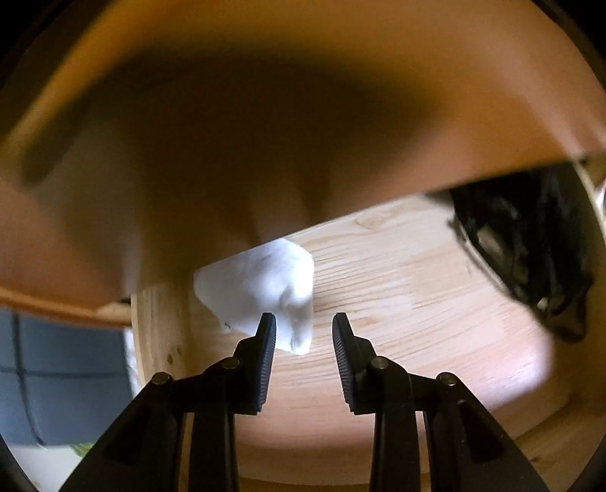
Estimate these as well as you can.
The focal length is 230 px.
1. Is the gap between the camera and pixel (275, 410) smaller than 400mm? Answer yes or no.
yes
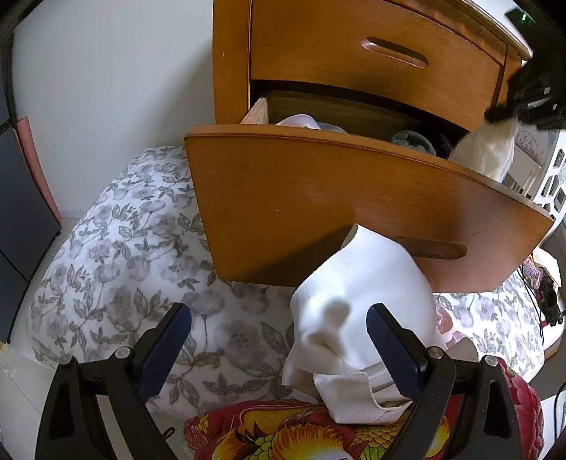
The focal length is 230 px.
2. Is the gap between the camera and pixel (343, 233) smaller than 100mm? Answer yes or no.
no
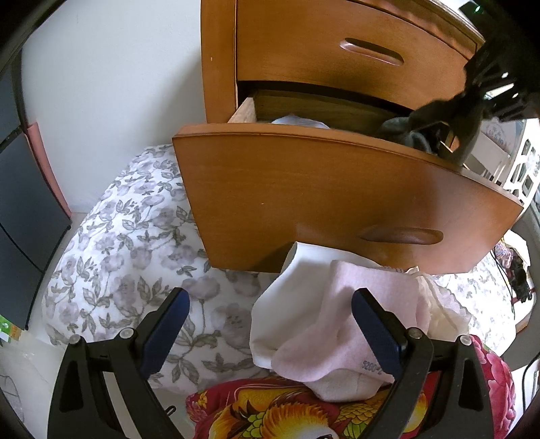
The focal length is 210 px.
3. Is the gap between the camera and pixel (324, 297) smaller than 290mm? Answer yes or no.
yes
